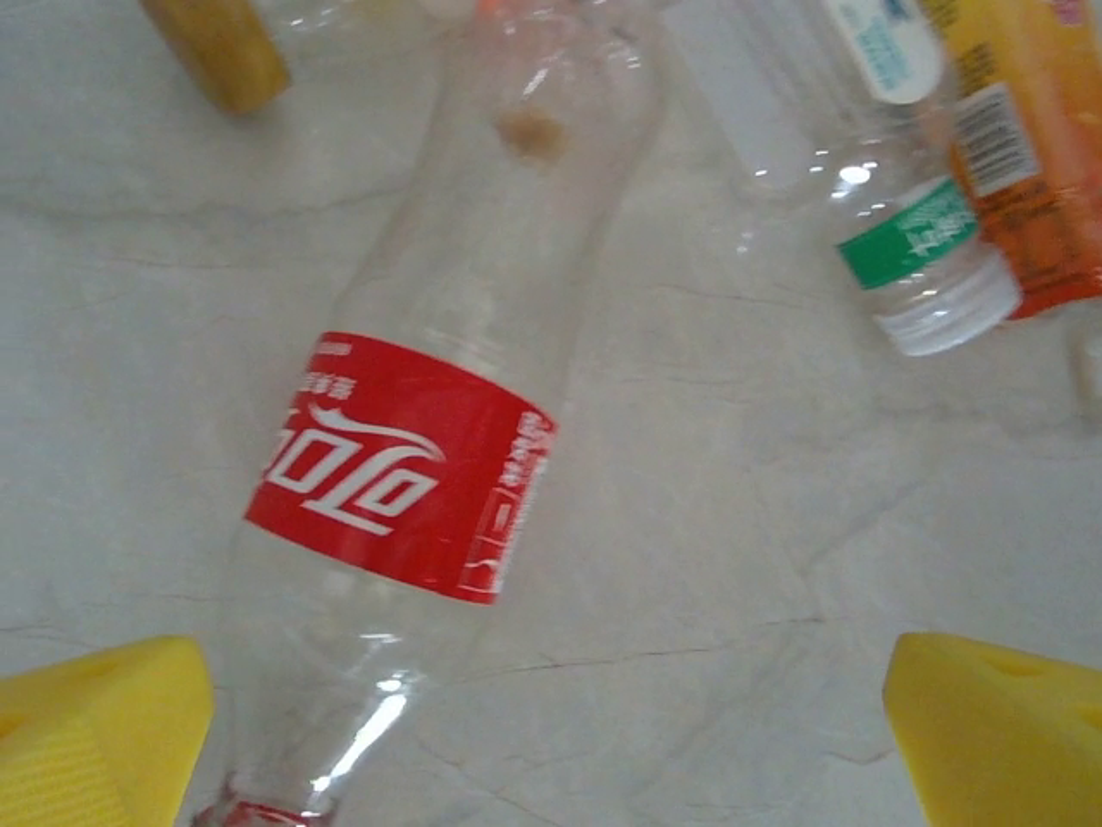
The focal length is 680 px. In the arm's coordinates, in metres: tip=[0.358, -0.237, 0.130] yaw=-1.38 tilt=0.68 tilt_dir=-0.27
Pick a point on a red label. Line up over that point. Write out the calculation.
Red label: at (414, 466)
Going straight down, the gripper lands at: (459, 618)
Offset right in the image ≈ -0.011 m
Offset up in the image ≈ 0.032 m
Image right, in the arm's axes = (cos(yaw), sin(yaw)) = (cos(-1.38), sin(-1.38)) = (0.190, -0.982)
Image up, in the arm's axes = (-sin(yaw), cos(yaw)) = (0.982, 0.190)
Move = offset right · image right + offset up · image up = -0.011 · (0.190, -0.982) + 0.032 · (0.982, 0.190) = (0.029, 0.017) m
Target = tip + move = (0.358, -0.237) + (0.029, 0.017) = (0.387, -0.220) m
Length of the move = √(0.029² + 0.017²) = 0.034 m
Lined up already (within 0.02 m)? 0.034 ≥ 0.02, so no
